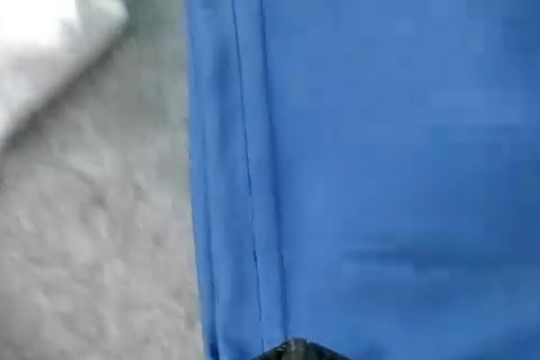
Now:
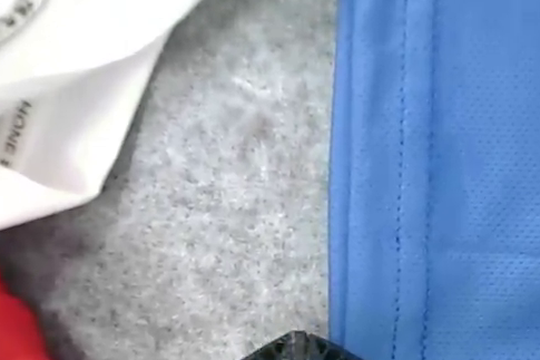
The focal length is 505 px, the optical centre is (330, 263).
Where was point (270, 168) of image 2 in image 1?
[108, 230]
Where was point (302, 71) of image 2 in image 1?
[125, 151]
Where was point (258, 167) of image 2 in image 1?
[98, 229]
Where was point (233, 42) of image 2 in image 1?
[65, 128]
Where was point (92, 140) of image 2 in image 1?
out of view
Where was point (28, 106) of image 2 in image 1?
out of view
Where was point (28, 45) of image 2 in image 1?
out of view
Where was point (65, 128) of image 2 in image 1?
out of view
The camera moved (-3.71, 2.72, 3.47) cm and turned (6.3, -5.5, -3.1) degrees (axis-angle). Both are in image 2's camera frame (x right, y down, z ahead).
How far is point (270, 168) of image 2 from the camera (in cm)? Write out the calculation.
Same point in image 1: (108, 230)
Lens distortion: small
Without the rotation = (108, 230) rotated by (-6.3, 5.5, 3.1) degrees = (165, 276)
Shift in y = 276 − 168 = 108 px
Pixels from centre = 276 − 263 = 13 px
Depth = (focal length × move down − pixels from centre × move ahead) ÷ shift = (505 × 2.72 − 13 × 3.47) ÷ 108 = (1373.6 − 45.11) ÷ 108 = 1328.49 ÷ 108 = 12.3 cm
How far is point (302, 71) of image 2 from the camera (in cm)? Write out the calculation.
Same point in image 1: (125, 151)
Lens distortion: small
Without the rotation = (125, 151) rotated by (-6.3, 5.5, 3.1) degrees = (187, 202)
Shift in y = 202 − 71 = 131 px
Pixels from centre = 202 − 263 = -61 px
Depth = (focal length × move down − pixels from centre × move ahead) ÷ shift = (505 × 2.72 − (-61) × 3.47) ÷ 131 = (1373.6 − (-211.67)) ÷ 131 = 1585.27 ÷ 131 = 12.1 cm
